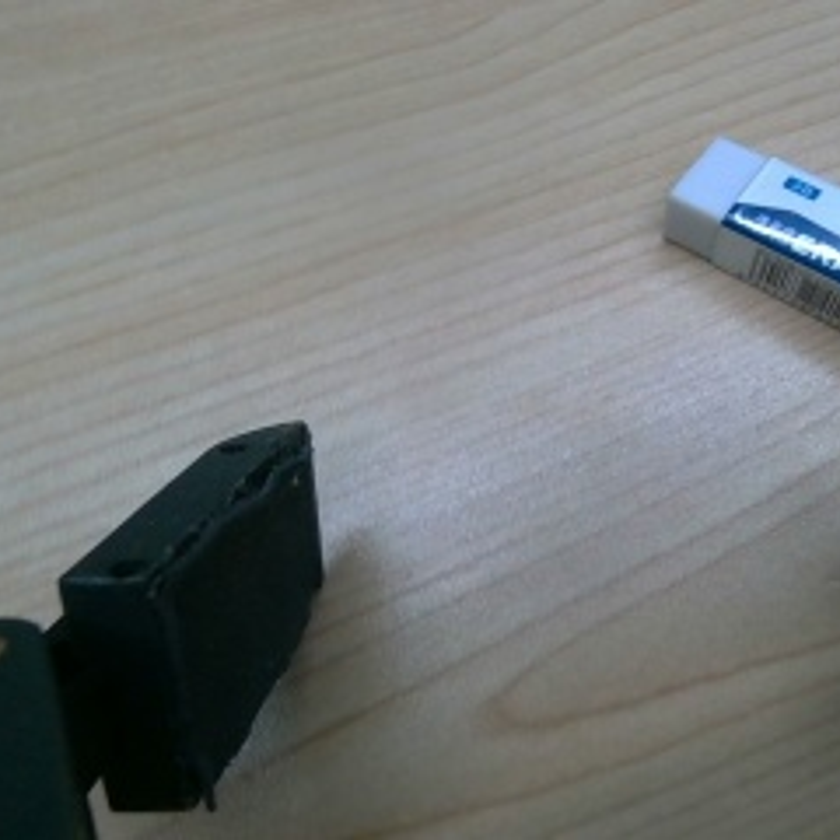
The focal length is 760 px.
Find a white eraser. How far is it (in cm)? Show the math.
Pixel: (838, 253)
Edge pixels: (778, 295), (832, 185)
Apparent size = √((832 - 778)² + (295 - 185)²) = 123 px
Actual size ≈ 1.9 cm
Depth = focal length · actual size / apparent size = 760 · 1.9 / 123 = 11.7 cm
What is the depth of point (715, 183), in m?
0.12
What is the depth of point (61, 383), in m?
0.12
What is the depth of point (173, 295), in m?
0.13
